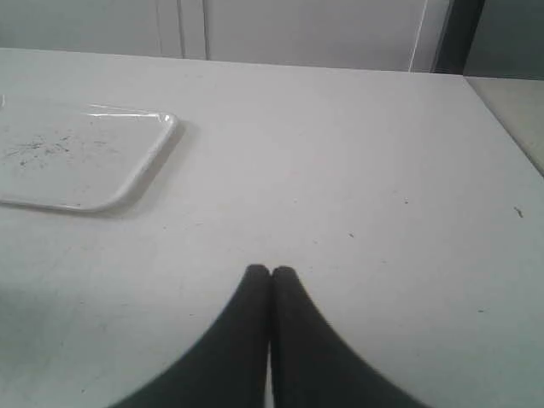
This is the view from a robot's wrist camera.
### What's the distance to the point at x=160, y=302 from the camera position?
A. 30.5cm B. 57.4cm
A. 30.5cm

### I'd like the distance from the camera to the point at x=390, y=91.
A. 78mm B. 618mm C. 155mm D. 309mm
B. 618mm

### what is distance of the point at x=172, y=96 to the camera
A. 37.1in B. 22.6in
B. 22.6in

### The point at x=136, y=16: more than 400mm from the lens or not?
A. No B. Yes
B. Yes

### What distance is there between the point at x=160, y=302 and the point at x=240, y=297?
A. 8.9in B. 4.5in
A. 8.9in

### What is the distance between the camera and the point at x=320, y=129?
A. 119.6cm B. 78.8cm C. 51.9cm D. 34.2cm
C. 51.9cm

